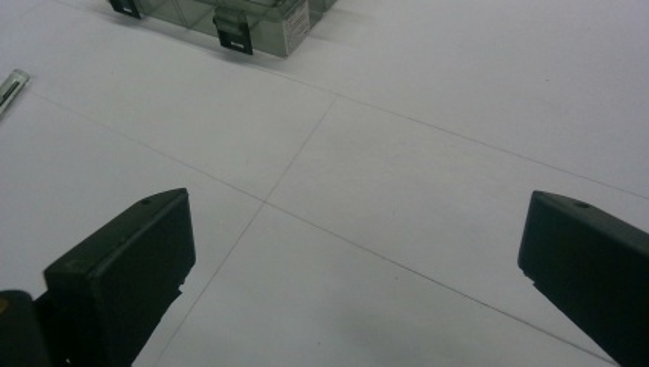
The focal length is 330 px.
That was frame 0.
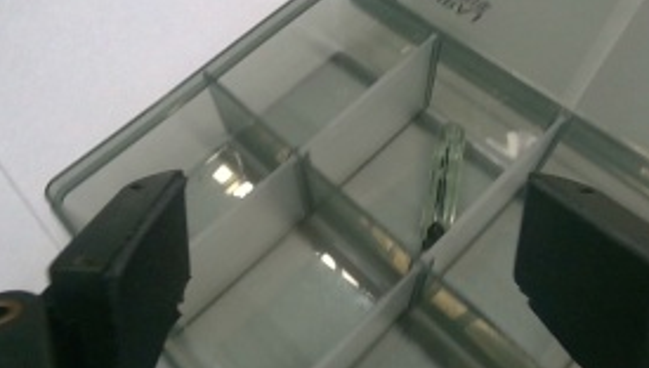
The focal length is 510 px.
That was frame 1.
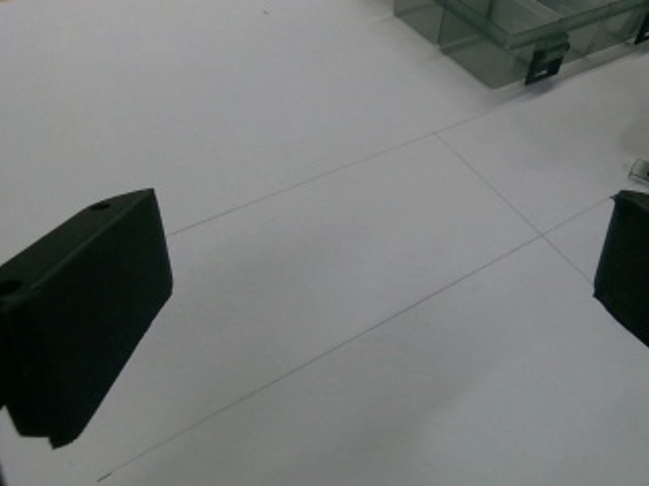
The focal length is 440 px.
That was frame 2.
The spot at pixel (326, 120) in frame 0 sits 8.6 in from the camera.
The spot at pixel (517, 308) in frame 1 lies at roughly 6.6 in from the camera.
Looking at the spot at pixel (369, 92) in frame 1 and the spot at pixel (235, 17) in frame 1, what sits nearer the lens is the spot at pixel (369, 92) in frame 1.
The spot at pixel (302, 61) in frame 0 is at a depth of 9.8 in.
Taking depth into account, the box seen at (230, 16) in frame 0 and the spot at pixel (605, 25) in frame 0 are 11.2 in apart.
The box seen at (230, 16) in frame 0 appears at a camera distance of 9.0 in.
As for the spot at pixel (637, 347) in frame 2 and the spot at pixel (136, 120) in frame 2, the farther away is the spot at pixel (136, 120) in frame 2.
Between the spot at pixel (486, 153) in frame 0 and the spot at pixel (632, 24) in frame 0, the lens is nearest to the spot at pixel (486, 153) in frame 0.
